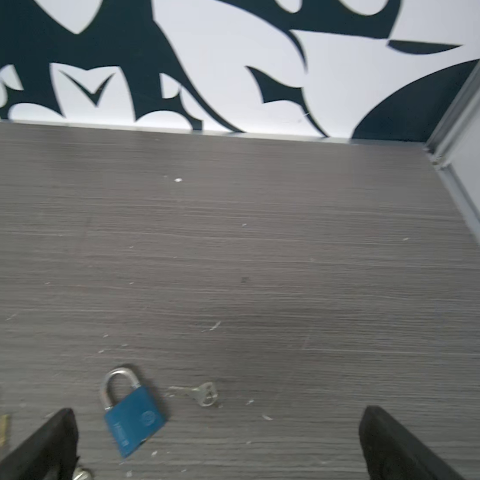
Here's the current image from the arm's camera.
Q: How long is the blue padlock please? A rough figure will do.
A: 63 mm
